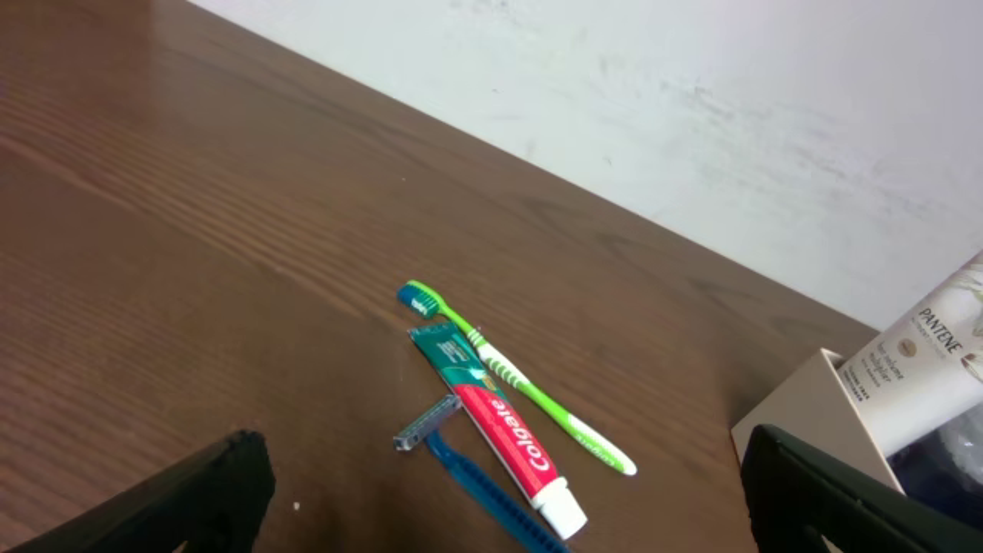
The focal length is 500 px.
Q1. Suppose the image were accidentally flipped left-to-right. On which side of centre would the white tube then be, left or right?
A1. left

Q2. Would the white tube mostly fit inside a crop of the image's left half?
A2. no

